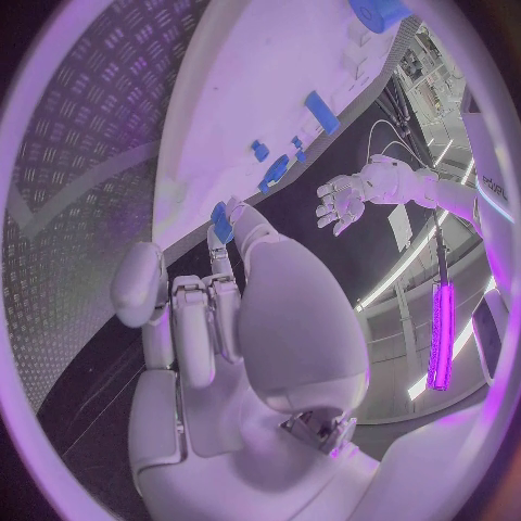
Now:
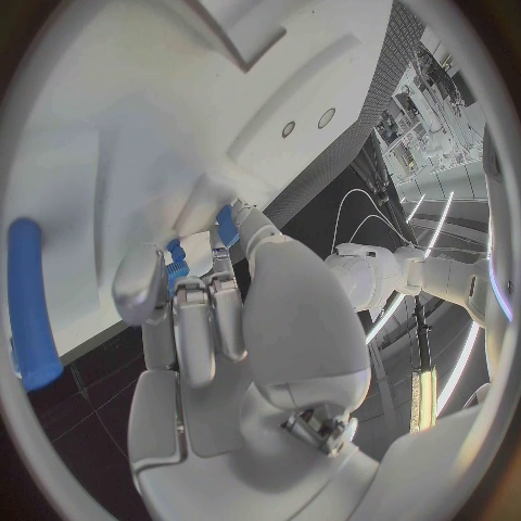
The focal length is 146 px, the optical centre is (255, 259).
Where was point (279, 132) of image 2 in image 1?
[347, 89]
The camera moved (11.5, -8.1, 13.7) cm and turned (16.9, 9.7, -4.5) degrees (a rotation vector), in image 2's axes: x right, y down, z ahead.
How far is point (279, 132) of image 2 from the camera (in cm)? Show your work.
Match in image 1: (347, 89)
Lens distortion: too large to triangulate
Depth by eye ≈ 9.1 cm
